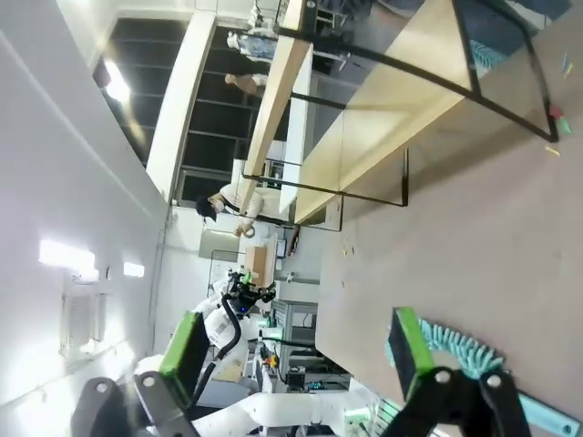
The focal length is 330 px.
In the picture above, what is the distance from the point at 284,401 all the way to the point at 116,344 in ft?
12.300

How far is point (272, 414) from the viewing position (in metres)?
0.861

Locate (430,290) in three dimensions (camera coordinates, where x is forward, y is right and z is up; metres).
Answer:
(0.563, 0.257, -0.122)

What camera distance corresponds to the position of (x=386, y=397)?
2.078 ft

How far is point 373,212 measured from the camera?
852 mm

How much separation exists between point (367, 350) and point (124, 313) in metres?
4.215

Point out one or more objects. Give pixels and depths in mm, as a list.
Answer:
- shelves (383, 109): 485 mm
- duster (460, 347): 441 mm

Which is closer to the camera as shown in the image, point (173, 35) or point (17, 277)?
point (17, 277)

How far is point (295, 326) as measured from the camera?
2724mm

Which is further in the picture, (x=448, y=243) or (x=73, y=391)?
(x=73, y=391)

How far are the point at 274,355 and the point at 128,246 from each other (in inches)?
110.22

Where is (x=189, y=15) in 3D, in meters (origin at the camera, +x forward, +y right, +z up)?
(6.003, -2.232, 4.607)

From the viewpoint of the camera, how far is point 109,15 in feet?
14.576

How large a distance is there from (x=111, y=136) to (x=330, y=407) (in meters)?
3.308

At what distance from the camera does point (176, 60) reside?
19.268 feet

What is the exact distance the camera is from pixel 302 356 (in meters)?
2.534

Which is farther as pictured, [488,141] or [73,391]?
[73,391]

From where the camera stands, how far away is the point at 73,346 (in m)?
2.502
